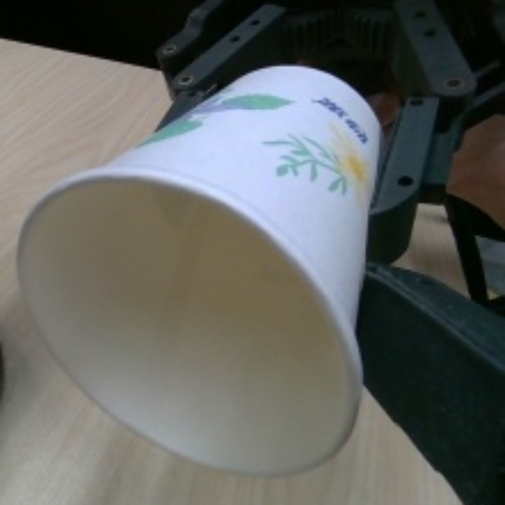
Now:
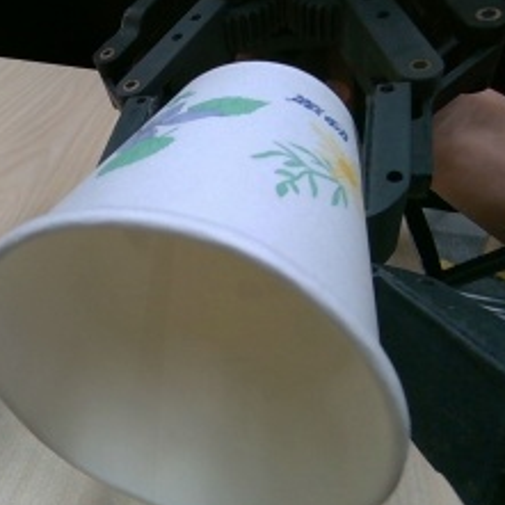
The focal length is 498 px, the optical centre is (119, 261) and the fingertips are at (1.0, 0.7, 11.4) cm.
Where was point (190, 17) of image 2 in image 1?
[250, 21]
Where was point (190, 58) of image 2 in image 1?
[245, 60]
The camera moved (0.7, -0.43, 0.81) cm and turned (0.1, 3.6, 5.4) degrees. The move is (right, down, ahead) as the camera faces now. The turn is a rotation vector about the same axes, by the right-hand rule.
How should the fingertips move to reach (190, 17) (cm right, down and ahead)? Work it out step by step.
Same point in image 1: (250, 21)
Lens distortion: small
Corrected for the turn = (250, 21) rotated by (-0.1, -3.6, -5.4) degrees = (194, 16)
Parallax in x = 194 - 190 = 4 px, too small to triangulate
Depth ≈ 15.8 cm
Right of the camera = (x - centre x) * depth / focal length = (190 - 119) * 15.8 / 498 = 2.3 cm
Down from the camera = (y - centre y) * depth / focal length = (17 - 261) * 15.8 / 498 = -7.7 cm
From the fingertips = (right, down, depth) - fingertips = (2.3, -7.7, 15.8) - (1.0, 0.7, 11.4) = (1.3, -8.4, 4.4) cm
If I closed now, would that point be between the fingertips? no
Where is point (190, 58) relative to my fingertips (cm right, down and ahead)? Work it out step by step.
Same point in image 1: (245, 60)
Lens distortion: small
Corrected for the turn = (245, 60) rotated by (-0.1, -3.6, -5.4) degrees = (193, 54)
Parallax in y = 54 - 58 = -4 px, too small to triangulate
Depth ≈ 15.3 cm
Right of the camera = (x - centre x) * depth / focal length = (190 - 119) * 15.3 / 498 = 2.2 cm
Down from the camera = (y - centre y) * depth / focal length = (58 - 261) * 15.3 / 498 = -6.2 cm
From the fingertips = (right, down, depth) - fingertips = (2.2, -6.2, 15.3) - (1.0, 0.7, 11.4) = (1.2, -6.9, 3.9) cm
If I closed now, would that point be between the fingertips? no
